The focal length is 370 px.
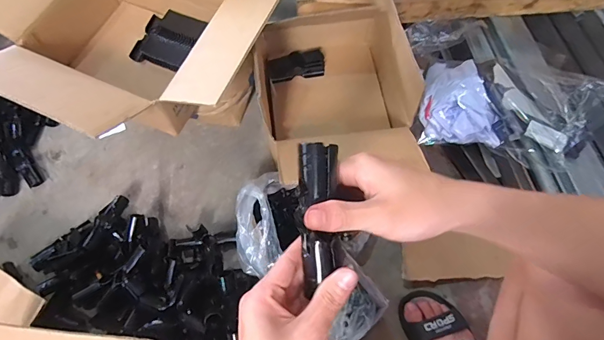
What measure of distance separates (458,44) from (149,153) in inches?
30.95

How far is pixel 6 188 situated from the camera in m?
0.835

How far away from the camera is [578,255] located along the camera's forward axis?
1.010 feet

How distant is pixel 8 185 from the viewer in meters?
0.838

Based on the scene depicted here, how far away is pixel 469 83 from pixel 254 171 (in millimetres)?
495

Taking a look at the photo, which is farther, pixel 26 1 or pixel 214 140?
pixel 214 140

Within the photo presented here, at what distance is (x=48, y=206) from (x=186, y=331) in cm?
48.0

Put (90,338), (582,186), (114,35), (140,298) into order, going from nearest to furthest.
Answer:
1. (90,338)
2. (140,298)
3. (582,186)
4. (114,35)

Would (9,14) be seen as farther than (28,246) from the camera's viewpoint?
No

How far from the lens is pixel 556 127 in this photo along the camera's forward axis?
2.433ft

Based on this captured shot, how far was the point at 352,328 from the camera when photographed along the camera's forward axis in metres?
0.705

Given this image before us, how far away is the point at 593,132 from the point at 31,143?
1289 millimetres

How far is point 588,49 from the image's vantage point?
35.19 inches

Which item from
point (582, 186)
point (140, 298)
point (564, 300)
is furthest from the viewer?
point (582, 186)

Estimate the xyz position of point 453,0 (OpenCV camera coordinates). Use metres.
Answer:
(0.355, -0.398, 0.881)

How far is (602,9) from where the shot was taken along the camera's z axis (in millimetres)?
923

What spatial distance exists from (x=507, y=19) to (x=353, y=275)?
2.960ft

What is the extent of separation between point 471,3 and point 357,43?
27.7 cm

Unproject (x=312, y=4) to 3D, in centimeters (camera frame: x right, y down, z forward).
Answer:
(2.4, -38.1, 84.9)

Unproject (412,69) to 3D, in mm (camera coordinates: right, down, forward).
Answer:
(195, -177, 660)

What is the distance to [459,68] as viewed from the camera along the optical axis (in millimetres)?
807

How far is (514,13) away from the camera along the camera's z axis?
922mm

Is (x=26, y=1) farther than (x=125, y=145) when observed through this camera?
No
